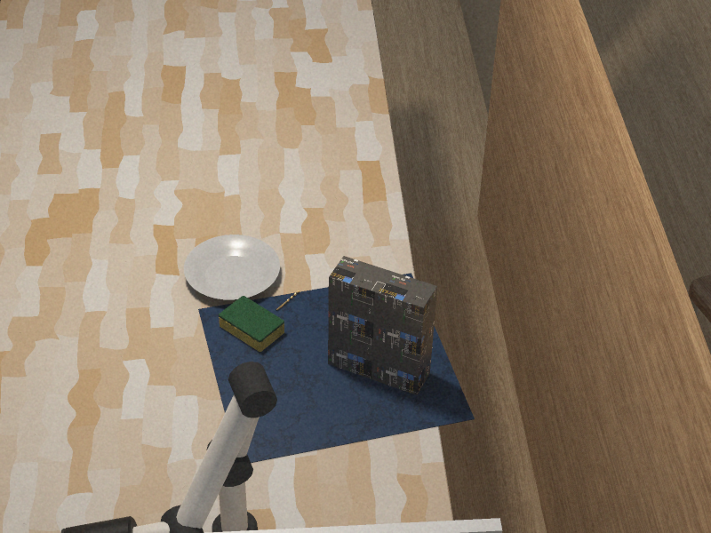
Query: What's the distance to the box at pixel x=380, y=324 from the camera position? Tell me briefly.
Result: The box at pixel x=380, y=324 sits about 2.23 meters away.
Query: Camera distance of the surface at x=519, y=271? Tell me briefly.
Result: Depth: 3.33 meters.
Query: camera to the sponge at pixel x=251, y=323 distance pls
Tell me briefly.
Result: Depth: 2.38 meters.
